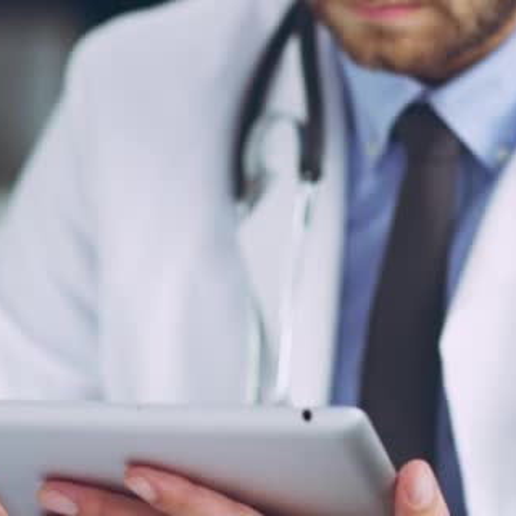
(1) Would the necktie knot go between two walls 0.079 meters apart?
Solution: yep
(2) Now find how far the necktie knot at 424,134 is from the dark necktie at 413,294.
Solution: roughly 0.09 meters
